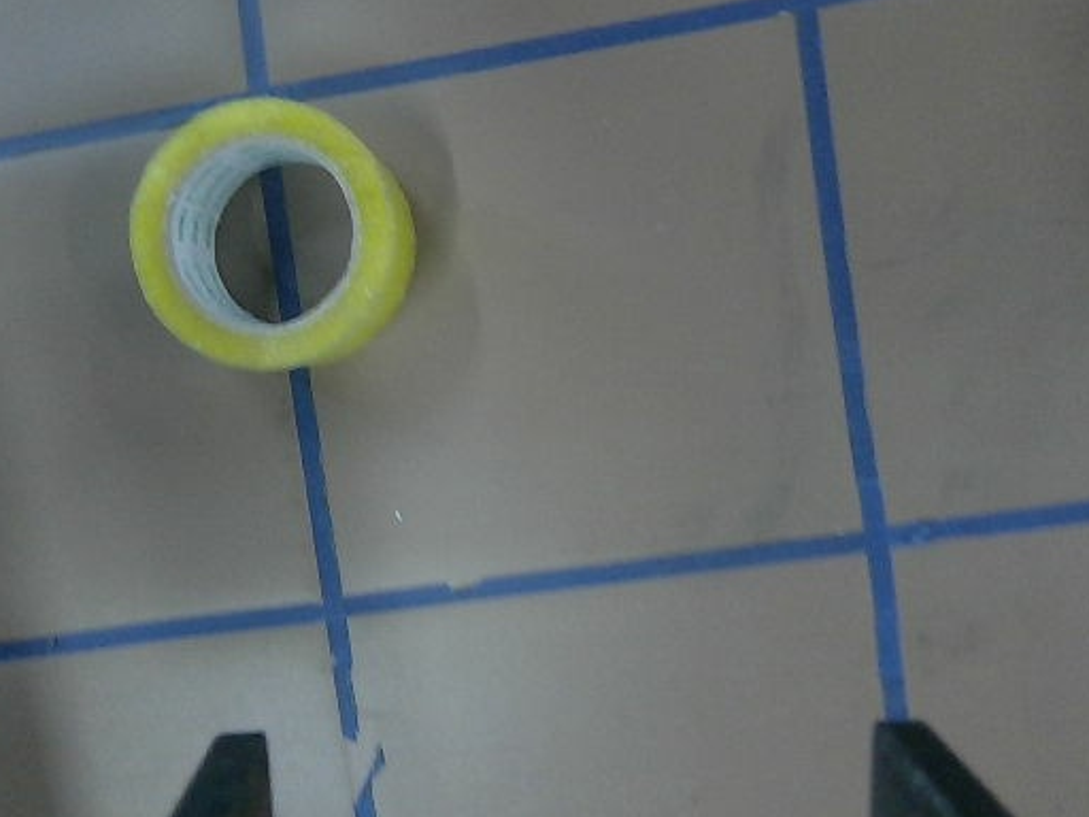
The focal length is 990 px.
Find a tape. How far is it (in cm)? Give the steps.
Position in the image: (235, 141)
Edges: (169, 139), (369, 339)
Span in the image = √((369 − 169)² + (339 − 139)²) = 283 px
True span ≈ 11.5 cm
Depth = focal length × true span / span in the image = 990 × 11.5 / 283 = 40.2 cm
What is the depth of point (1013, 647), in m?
0.426
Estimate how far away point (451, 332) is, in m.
0.444
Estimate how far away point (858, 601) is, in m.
0.432
